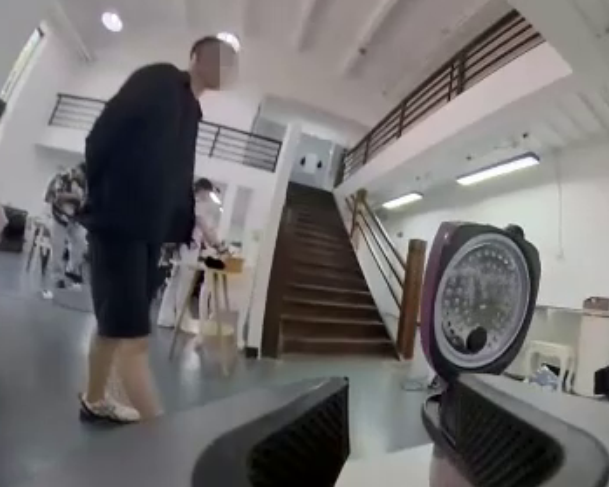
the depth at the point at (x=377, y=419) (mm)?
1402 mm.

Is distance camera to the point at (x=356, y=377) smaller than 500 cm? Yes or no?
Yes.

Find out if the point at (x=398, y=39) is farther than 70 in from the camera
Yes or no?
Yes.

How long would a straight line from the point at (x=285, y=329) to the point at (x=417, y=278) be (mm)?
1436 mm.

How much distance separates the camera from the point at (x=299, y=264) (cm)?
370.6 cm.

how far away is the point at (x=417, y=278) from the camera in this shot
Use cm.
248.0 cm.

